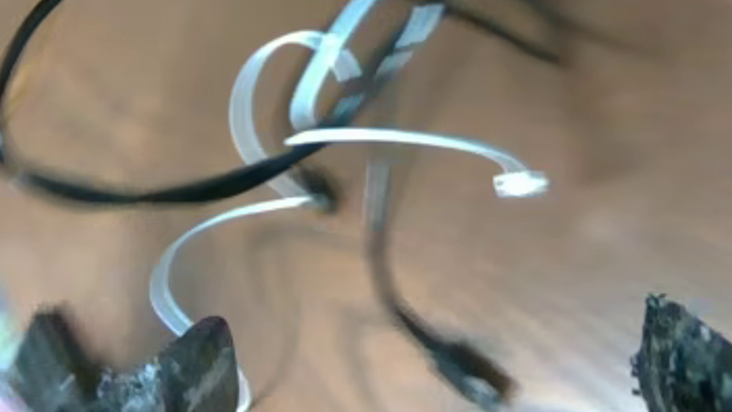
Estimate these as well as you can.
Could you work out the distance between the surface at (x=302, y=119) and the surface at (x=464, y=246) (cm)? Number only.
16.8

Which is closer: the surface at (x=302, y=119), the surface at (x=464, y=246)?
surface at (x=464, y=246)

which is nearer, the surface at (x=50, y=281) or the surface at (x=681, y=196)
surface at (x=681, y=196)

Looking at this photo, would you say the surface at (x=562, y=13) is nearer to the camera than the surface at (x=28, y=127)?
Yes.

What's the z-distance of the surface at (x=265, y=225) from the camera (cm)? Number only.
45.9

